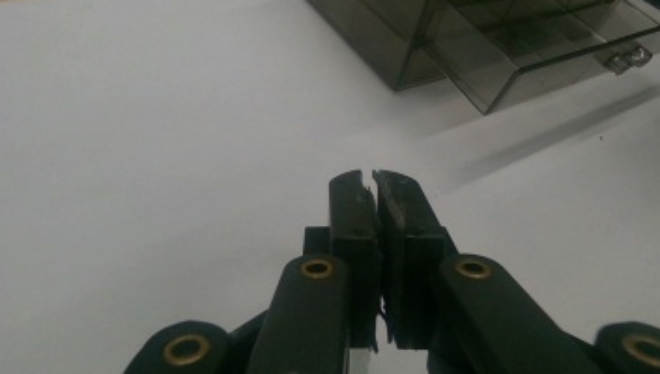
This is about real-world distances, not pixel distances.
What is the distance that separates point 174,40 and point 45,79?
0.264ft

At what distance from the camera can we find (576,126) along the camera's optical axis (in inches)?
11.20

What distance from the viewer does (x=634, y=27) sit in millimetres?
324

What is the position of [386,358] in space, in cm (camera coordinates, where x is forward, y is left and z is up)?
(16.2, -2.3, -6.9)

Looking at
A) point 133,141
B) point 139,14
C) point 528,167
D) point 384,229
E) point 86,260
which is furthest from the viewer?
point 139,14

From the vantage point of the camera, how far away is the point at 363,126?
9.77 inches

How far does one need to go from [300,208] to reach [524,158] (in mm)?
148

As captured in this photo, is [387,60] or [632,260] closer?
[632,260]

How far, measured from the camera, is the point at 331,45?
296 millimetres

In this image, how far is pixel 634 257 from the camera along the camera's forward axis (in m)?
0.216

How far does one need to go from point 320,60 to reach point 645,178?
227 millimetres

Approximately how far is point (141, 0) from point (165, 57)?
0.070m

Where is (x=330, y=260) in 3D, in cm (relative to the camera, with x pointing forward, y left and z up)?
(7.6, 0.0, -1.4)

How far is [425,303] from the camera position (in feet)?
0.268

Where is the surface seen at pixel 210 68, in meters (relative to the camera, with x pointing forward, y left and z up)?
(0.260, 0.076, 0.075)

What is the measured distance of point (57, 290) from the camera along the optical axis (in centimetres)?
15.8

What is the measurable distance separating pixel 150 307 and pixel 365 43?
0.689 ft

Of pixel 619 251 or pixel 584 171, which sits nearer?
pixel 619 251

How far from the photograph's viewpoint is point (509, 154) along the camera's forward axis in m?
0.253

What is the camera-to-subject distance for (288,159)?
0.725 feet

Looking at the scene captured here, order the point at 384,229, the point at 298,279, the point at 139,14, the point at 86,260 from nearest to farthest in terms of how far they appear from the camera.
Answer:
the point at 298,279 → the point at 384,229 → the point at 86,260 → the point at 139,14

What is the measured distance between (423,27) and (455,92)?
66mm

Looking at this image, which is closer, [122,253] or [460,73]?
[122,253]
